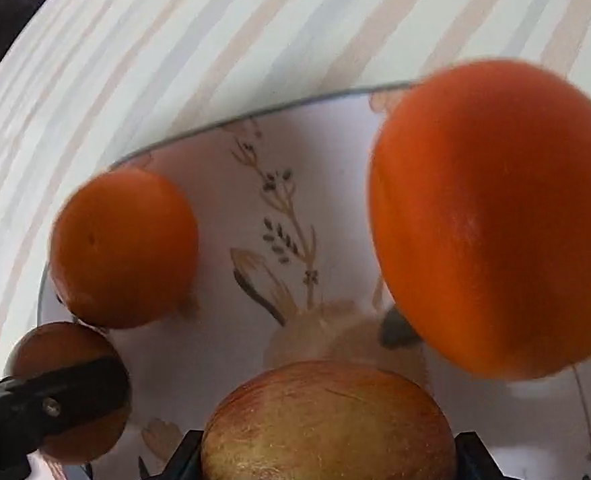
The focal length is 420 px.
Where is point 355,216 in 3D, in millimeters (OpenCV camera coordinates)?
(22, -9, 155)

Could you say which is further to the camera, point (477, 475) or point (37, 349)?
point (37, 349)

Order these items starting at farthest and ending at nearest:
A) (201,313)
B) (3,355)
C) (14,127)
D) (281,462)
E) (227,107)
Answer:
(14,127)
(3,355)
(227,107)
(201,313)
(281,462)

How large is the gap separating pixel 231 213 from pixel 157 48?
0.138 meters

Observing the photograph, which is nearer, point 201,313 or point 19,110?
point 201,313

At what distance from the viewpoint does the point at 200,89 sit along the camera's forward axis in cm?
20.7

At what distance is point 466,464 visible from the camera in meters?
0.082

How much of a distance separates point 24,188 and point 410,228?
273 mm

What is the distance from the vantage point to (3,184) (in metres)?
0.263

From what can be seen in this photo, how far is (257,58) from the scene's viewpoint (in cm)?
20.0

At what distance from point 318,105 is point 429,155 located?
0.080m

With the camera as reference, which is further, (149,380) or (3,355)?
(3,355)

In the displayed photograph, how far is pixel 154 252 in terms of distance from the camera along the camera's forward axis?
0.137m

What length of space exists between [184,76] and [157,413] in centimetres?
17.4

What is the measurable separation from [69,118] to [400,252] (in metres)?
0.251

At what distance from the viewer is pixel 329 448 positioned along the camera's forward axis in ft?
0.250

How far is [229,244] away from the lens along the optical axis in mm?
170

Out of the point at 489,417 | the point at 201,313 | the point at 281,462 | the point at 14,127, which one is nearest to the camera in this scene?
the point at 281,462

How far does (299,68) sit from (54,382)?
16.6 cm

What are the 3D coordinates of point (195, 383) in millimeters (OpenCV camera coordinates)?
(-42, 58, 162)

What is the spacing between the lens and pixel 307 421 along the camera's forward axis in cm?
8.0

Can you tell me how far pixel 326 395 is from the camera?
84mm

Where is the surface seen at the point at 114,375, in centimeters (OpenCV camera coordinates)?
(-6.2, 4.3, 12.5)
